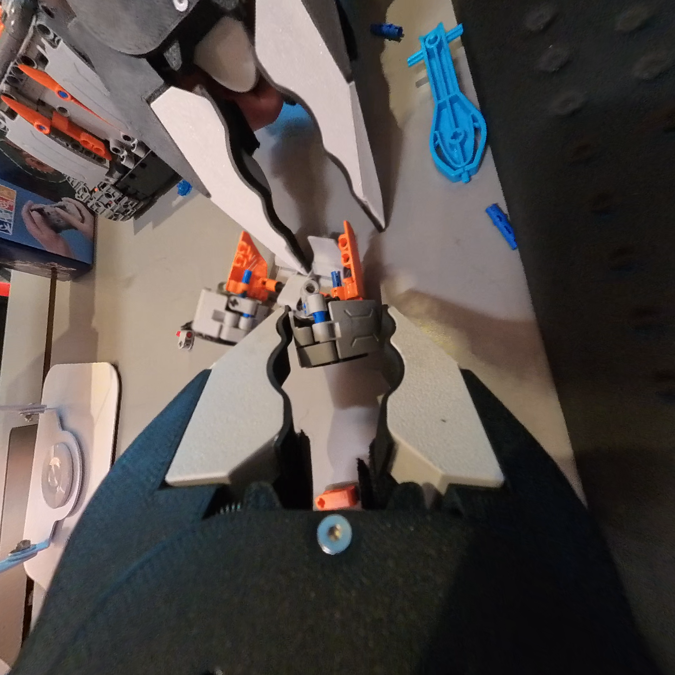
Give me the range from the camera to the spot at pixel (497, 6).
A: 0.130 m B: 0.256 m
A
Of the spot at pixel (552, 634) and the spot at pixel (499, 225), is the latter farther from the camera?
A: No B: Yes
B
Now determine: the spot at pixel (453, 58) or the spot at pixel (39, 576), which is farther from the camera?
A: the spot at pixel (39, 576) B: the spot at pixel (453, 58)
A
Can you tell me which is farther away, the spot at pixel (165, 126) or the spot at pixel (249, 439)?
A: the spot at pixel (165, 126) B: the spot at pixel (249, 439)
A
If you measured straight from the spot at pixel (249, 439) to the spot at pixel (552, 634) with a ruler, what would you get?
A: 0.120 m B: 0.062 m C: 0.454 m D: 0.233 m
B
